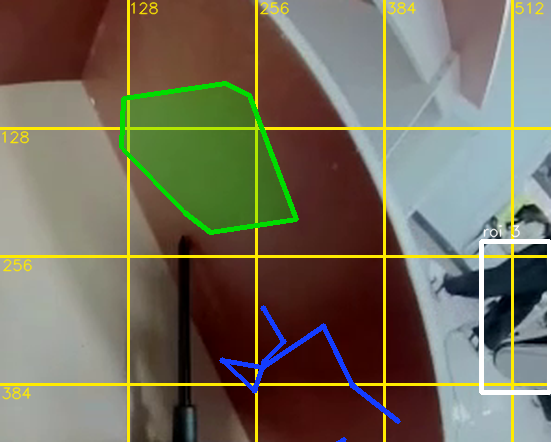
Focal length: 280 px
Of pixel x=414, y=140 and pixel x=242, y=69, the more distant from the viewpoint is pixel x=414, y=140.
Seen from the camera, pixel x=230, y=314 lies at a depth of 10.8 cm.
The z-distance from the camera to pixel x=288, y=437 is 10.1 cm.
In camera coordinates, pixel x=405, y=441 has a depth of 7.4 cm.
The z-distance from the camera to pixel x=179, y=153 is 10.8 cm.
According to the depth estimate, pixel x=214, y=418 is 10.7 cm from the camera.
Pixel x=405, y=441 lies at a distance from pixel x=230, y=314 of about 7.8 cm.
